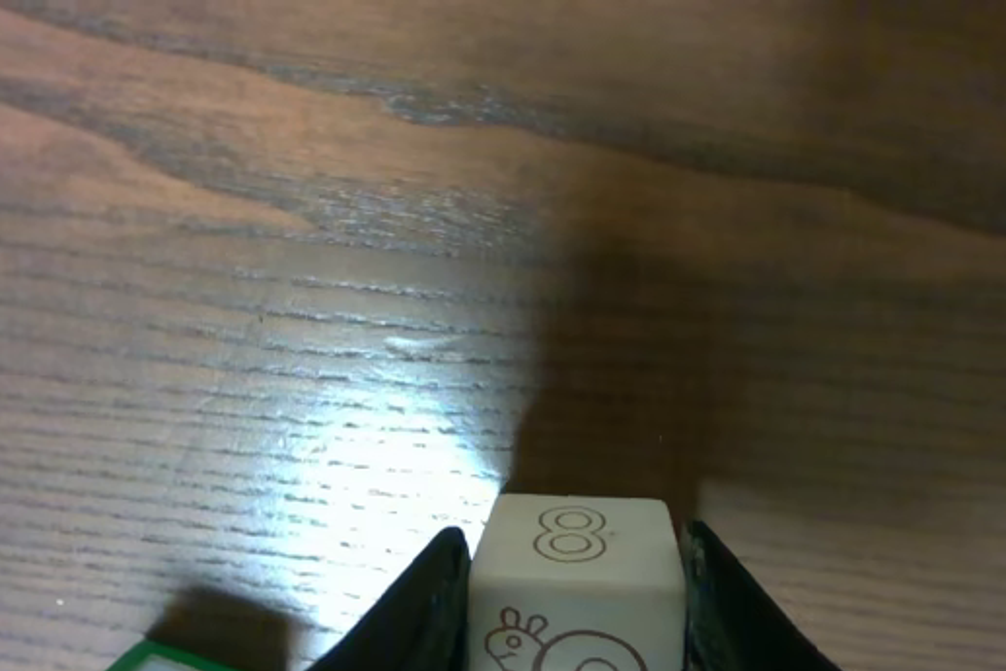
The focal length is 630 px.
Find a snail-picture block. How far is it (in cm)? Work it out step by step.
Location: (574, 580)
Edges: (469, 597), (683, 597)
Apparent size = 683 - 469 = 214 px
Actual size ≈ 2.8 cm
Distance from the camera = focal length * actual size / apparent size = 630 * 2.8 / 214 = 8.2 cm
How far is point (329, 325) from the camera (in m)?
0.110
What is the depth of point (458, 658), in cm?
8.2
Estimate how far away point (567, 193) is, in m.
0.104
